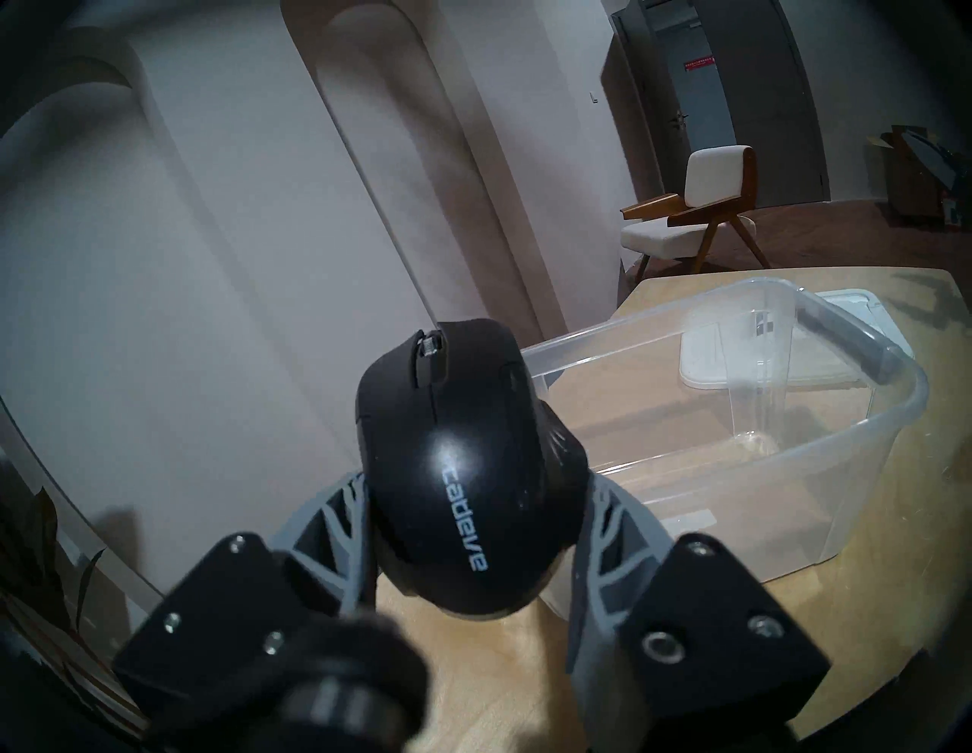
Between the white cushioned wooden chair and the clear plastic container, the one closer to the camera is the clear plastic container.
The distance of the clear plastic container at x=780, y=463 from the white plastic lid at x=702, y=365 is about 14.3 inches.
